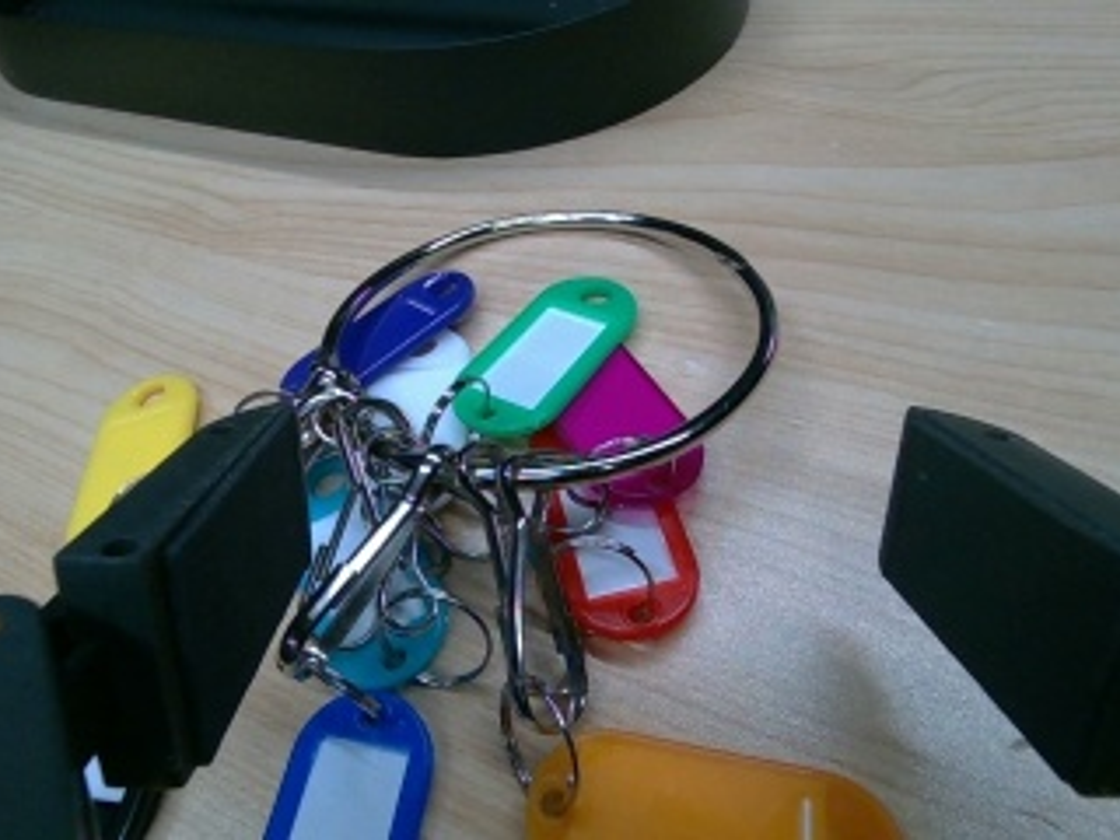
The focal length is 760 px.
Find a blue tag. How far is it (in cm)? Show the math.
Location: (358, 771)
Edges: (288, 766), (432, 766)
Apparent size = 432 − 288 = 144 px
True size ≈ 2.1 cm
Distance from the camera = focal length × true size ÷ apparent size = 760 × 2.1 ÷ 144 = 11.1 cm
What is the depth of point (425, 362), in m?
0.15
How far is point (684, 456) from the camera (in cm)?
12.9
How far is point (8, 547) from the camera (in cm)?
14.7
